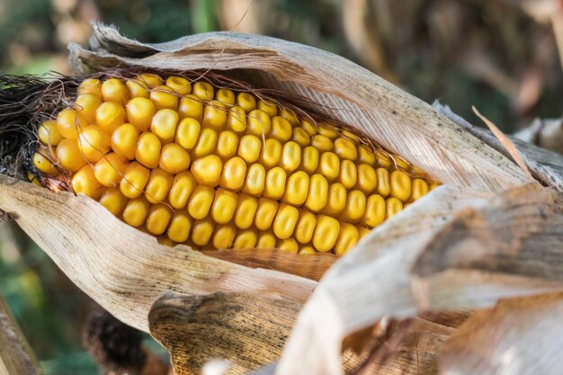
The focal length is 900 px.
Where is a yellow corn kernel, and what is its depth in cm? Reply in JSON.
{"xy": [326, 233], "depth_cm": 26.4}
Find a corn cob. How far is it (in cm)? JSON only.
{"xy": [222, 165], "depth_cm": 25.8}
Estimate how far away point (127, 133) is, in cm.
25.1
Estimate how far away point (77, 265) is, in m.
0.258
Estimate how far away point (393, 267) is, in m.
0.201
